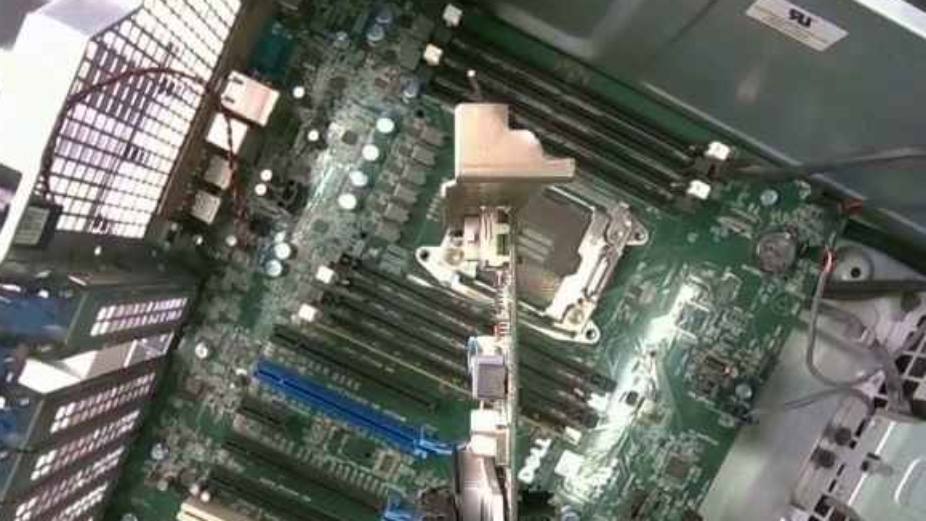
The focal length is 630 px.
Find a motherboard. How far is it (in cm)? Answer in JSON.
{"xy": [314, 404], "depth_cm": 32.5}
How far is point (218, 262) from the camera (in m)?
0.32
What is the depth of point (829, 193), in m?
0.32
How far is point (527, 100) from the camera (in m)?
0.31
